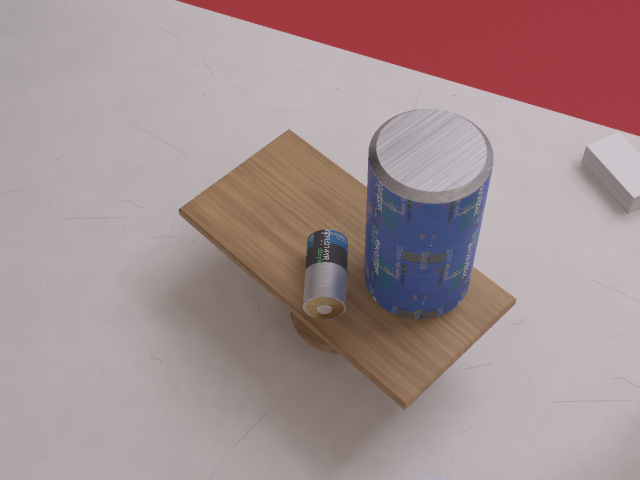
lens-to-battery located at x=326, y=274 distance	56.4 cm
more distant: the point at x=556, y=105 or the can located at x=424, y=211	the point at x=556, y=105
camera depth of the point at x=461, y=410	61.7 cm
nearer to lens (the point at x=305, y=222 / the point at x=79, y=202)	the point at x=305, y=222
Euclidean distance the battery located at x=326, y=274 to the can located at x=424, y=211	10.1 cm
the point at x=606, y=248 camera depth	69.2 cm
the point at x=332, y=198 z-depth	63.2 cm
